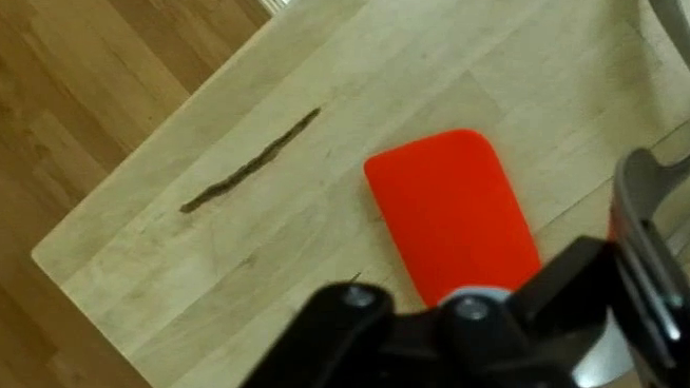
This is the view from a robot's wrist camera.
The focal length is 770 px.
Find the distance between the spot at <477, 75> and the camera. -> 30.6 centimeters.
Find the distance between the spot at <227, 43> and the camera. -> 135.7 centimeters.
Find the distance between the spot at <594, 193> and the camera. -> 30.5 centimeters.
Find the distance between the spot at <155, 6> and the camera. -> 138.3 centimeters.
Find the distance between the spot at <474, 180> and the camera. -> 31.3 centimeters.
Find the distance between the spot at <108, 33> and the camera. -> 142.6 centimeters.
